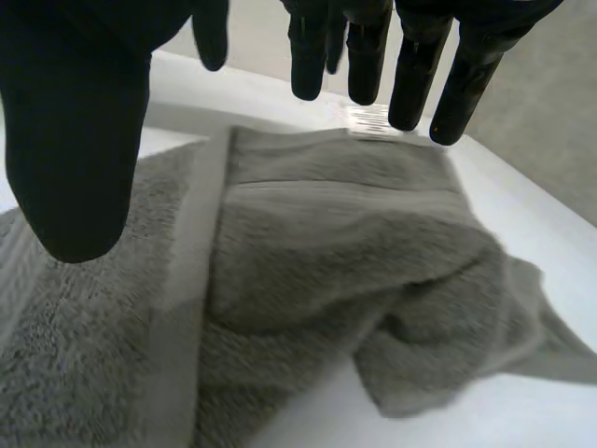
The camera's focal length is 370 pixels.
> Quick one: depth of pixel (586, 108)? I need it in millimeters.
about 631 millimeters
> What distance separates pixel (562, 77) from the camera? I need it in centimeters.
about 66.6 centimeters
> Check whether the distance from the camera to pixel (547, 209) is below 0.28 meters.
no
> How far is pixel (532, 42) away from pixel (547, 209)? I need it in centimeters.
about 34.9 centimeters
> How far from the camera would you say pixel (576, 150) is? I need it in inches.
about 25.3 inches
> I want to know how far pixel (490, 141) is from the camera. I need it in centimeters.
about 78.5 centimeters
